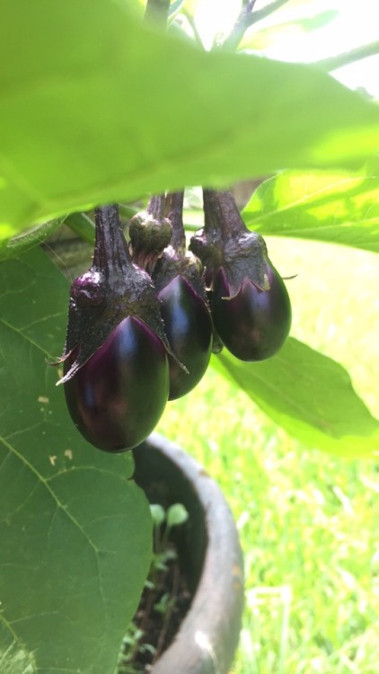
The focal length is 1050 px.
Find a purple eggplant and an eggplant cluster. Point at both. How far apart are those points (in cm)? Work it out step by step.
Purple eggplant: at (114, 346), depth ≈ 48.8 cm
Eggplant cluster: at (164, 314), depth ≈ 53.3 cm
Difference in the image plane ≈ 2.7 cm
Depth difference = 53.3 − 48.8 = 4.5 cm
Distance = √(difference in the image plane² + depth difference²) = √(2.7² + 4.5²) = 5.2 cm
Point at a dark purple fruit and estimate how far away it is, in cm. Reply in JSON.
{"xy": [119, 388], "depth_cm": 48.5}
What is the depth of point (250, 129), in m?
0.294
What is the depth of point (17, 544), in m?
0.589
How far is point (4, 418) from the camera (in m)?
0.594
